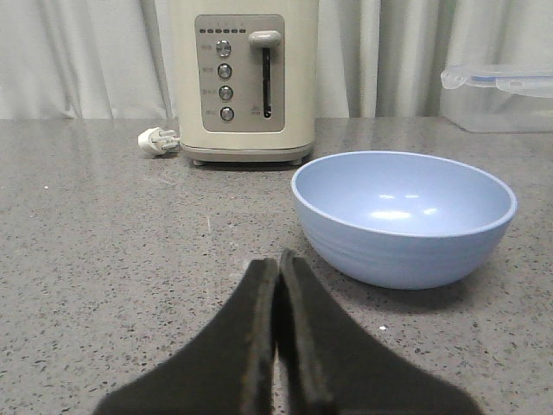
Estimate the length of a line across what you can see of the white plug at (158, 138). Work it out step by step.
Actual size ≈ 3.4 cm
Endpoints: (158, 127), (158, 156)
Apparent size = 156 − 127 = 29 px
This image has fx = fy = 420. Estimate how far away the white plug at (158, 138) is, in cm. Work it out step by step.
Depth = focal length × actual size ÷ apparent size = 420 × 3.4 ÷ 29 = 49.2 cm
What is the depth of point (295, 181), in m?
0.277
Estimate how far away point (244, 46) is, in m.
0.397
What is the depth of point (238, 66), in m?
0.404
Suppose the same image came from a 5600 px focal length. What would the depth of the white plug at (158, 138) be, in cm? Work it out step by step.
Depth = focal length × actual size ÷ apparent size = 5600 × 3.4 ÷ 29 = 656.6 cm
